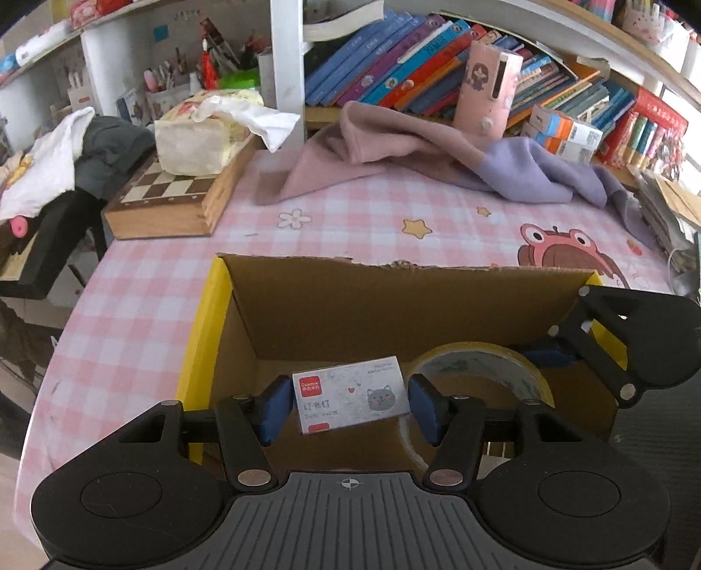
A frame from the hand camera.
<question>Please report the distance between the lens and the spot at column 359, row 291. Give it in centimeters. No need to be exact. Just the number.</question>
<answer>18</answer>
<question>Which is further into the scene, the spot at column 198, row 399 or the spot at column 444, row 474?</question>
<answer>spot at column 198, row 399</answer>
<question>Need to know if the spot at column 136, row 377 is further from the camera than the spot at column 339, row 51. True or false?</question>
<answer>False.</answer>
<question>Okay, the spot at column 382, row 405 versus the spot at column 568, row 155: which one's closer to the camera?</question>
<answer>spot at column 382, row 405</answer>
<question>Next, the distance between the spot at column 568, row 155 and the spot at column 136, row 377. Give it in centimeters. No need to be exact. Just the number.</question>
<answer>69</answer>
